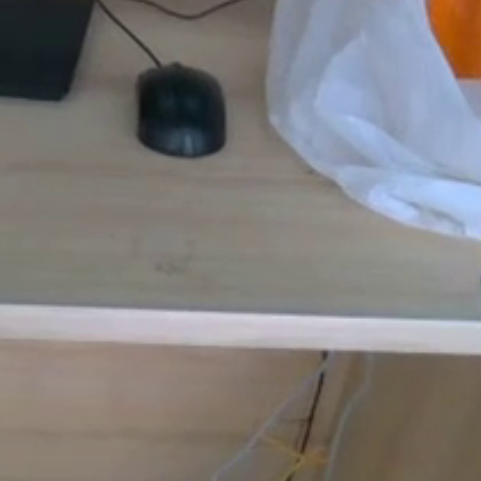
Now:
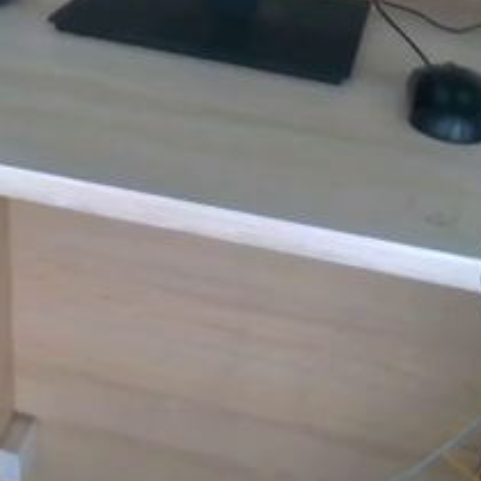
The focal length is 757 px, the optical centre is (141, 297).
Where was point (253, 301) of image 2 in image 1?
hidden
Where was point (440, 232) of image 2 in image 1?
[173, 282]
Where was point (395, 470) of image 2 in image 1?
[220, 455]
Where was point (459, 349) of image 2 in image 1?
hidden
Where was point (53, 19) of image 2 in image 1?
out of view
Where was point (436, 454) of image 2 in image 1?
[256, 433]
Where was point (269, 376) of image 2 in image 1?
[77, 390]
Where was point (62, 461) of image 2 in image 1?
out of view
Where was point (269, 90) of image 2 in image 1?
out of view
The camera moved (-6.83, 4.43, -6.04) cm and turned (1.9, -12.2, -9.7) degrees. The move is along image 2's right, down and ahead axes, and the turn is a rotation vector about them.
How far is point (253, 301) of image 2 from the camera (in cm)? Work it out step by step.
In image 1: hidden, so can't triangulate
Depth ≈ 94.4 cm
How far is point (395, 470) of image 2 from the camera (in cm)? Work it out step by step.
In image 1: (220, 455)
Lens distortion: small
Without the rotation = (220, 455) rotated by (-1.9, 12.2, 9.7) degrees = (358, 514)
Shift in y = 514 − 470 = 44 px
Pixels from centre = 514 − 297 = 217 px
Depth = (focal length × move down − pixels from centre × move ahead) ÷ shift = (757 × 4.43 − 217 × (-6.04)) ÷ 44 = (3353.51 − (-1310.68)) ÷ 44 = 4664.19 ÷ 44 = 106.0 cm
